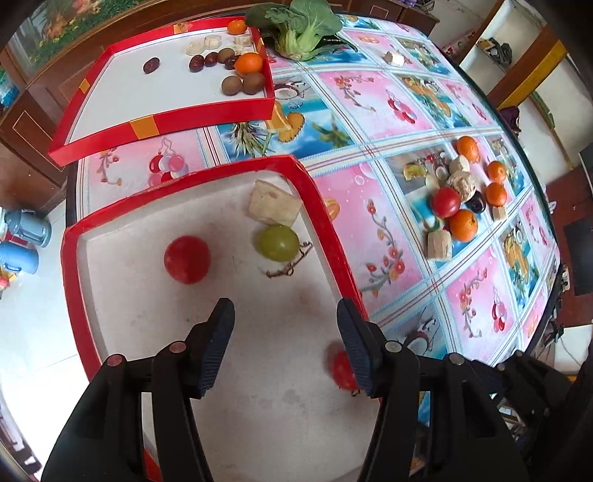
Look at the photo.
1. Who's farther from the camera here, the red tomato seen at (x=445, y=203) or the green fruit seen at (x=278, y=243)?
the red tomato
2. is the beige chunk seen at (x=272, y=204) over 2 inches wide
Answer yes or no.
no
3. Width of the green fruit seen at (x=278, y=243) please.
~1.1 inches
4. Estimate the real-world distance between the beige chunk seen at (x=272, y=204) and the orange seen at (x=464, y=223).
~7.6 inches
